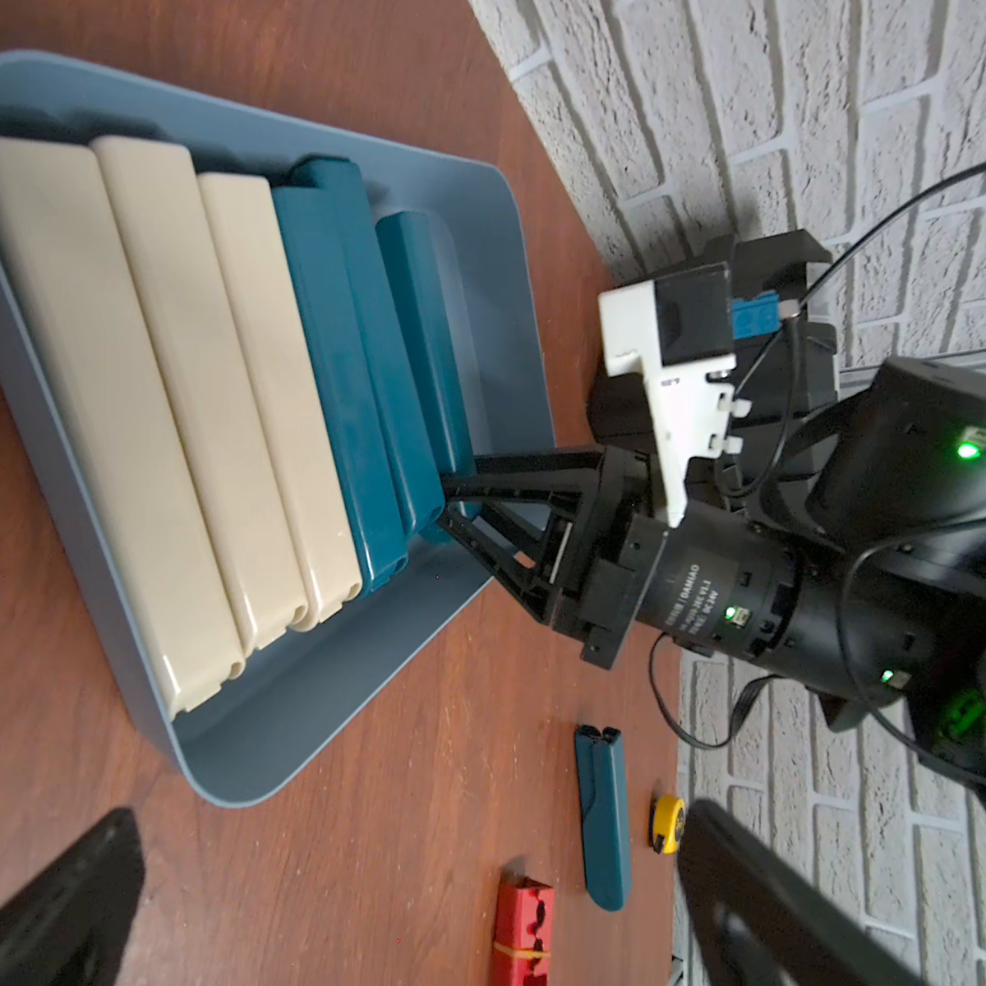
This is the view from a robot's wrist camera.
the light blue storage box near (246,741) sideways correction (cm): left by 5.8
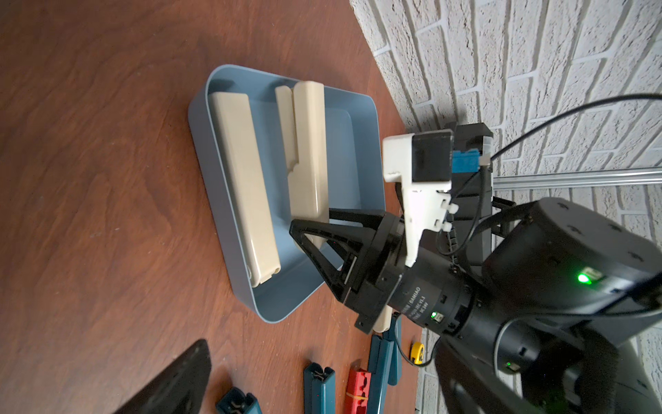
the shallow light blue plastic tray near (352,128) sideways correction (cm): right by 4.2
